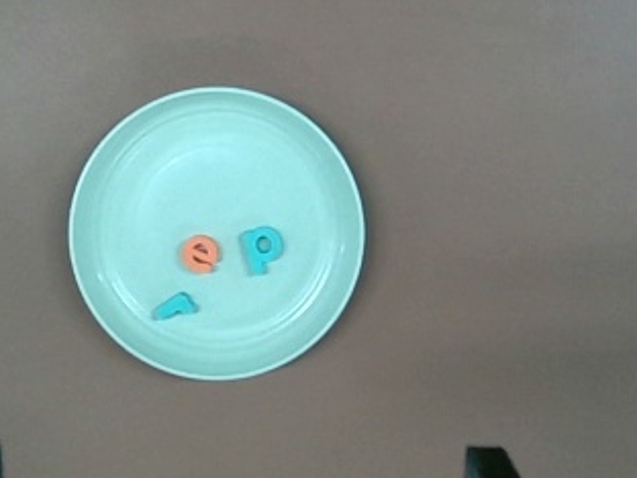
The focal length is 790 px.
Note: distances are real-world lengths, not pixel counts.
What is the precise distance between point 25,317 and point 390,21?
33.1 cm

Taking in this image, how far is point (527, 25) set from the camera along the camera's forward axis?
0.550m

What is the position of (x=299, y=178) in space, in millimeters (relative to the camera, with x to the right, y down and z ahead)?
(-14, -42, 548)

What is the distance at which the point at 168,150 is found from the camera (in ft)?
1.769

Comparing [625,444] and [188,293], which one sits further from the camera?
[625,444]

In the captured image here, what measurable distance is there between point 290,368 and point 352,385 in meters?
0.046

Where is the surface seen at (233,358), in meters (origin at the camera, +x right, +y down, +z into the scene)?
(-0.060, 0.083, 0.558)

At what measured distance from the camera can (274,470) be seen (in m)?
0.584

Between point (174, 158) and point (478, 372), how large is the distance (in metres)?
0.266

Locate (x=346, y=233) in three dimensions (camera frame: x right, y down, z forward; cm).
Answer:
(1.8, -0.4, 54.7)

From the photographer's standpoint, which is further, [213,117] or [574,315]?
[574,315]

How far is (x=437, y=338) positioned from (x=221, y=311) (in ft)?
0.511

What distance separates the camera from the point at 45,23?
53.1 centimetres

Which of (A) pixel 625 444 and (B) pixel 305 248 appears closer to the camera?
(B) pixel 305 248

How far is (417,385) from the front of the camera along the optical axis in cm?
58.1

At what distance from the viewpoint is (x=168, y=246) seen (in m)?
0.551

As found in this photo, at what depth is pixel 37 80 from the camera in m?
0.536

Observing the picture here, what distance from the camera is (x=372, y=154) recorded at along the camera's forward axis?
1.824 feet

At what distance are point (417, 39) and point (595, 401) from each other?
0.957ft

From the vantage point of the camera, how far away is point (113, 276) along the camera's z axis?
0.548 metres

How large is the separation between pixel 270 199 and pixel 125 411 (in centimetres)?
18.5
